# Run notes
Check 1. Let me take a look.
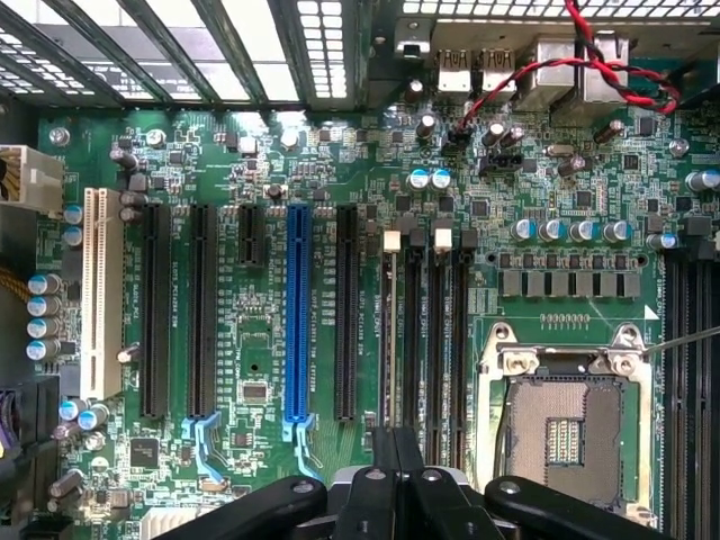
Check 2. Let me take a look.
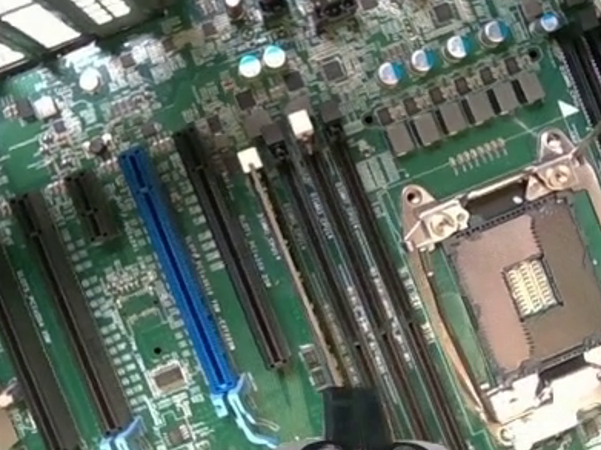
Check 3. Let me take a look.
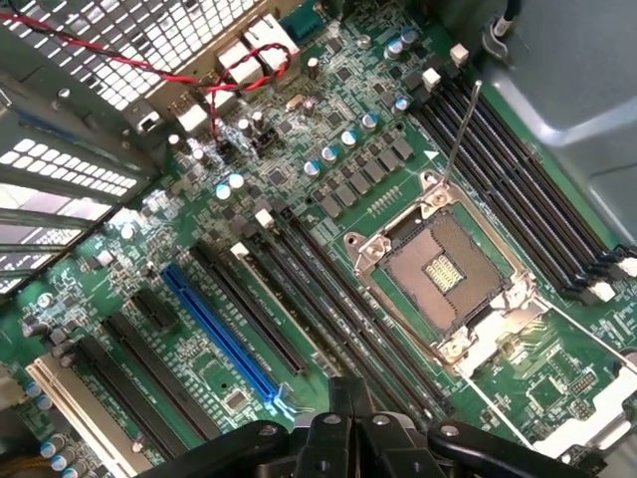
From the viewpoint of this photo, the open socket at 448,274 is two hundred twenty-two millimetres away.
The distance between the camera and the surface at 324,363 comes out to two hundred nineteen millimetres.
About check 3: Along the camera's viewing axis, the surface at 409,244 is two hundred twenty millimetres out.
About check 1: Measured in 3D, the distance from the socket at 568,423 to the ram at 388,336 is eighty-eight millimetres.
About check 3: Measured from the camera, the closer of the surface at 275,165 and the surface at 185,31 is the surface at 185,31.
